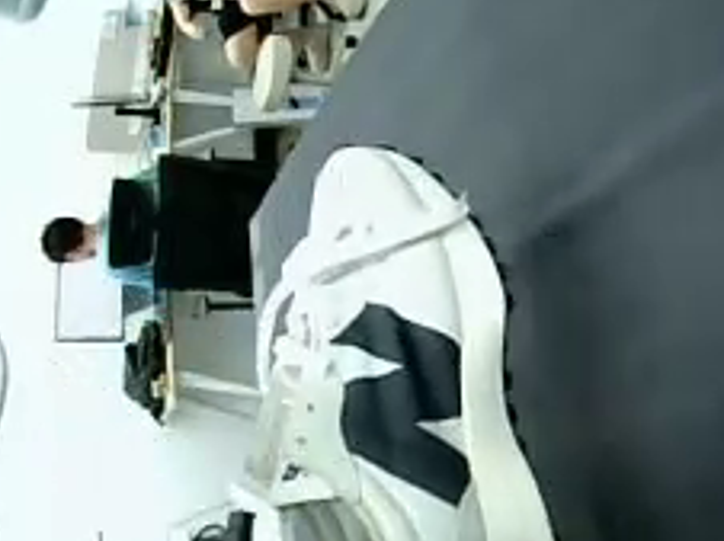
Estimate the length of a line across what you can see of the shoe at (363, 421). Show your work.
Physical size ≈ 11.9 cm
Opposite edges: (257, 443), (505, 393)
Size in the image = √((505 - 257)² + (443 - 393)²) = 253 px
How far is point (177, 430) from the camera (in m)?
3.108
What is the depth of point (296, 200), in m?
1.000
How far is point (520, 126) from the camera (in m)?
0.507
